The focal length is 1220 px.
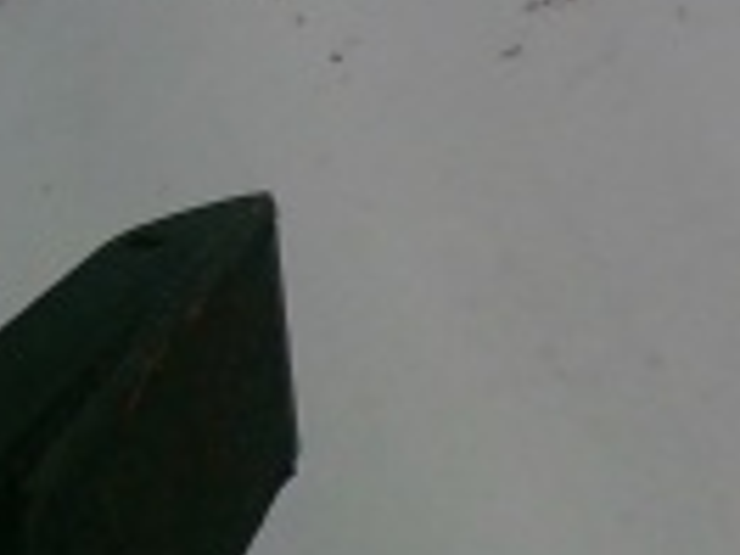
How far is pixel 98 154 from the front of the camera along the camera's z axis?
1.008 ft

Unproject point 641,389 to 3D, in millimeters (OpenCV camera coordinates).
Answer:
(61, 26, 271)

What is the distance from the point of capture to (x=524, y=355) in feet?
0.913

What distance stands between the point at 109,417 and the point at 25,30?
258 millimetres

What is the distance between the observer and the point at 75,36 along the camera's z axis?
1.029 feet

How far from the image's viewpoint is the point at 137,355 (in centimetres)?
7.9

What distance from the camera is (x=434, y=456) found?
279mm

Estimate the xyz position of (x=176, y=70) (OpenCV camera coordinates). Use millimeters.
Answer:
(-44, -50, 307)

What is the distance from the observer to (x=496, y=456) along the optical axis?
27.6 centimetres

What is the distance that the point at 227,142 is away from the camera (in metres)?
0.301

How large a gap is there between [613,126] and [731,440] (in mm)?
78

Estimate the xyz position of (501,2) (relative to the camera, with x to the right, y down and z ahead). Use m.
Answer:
(0.032, -0.066, 0.293)

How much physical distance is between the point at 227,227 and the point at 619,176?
19.9 cm

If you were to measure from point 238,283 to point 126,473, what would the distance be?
0.060 feet

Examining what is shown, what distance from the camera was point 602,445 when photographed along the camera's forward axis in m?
0.271

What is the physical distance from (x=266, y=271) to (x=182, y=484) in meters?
0.018

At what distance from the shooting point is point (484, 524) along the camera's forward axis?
274mm
